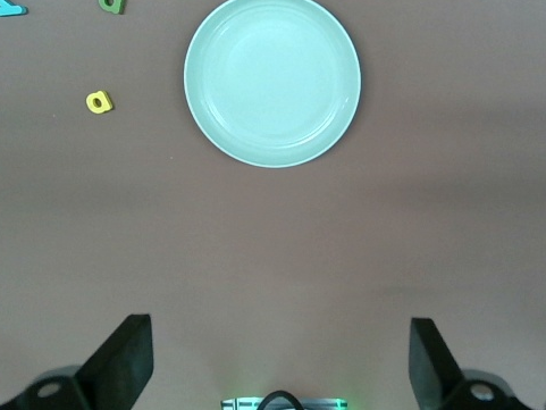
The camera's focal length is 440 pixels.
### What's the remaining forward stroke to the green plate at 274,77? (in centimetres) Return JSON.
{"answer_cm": 36.6}

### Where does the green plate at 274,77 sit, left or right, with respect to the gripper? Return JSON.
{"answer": "left"}

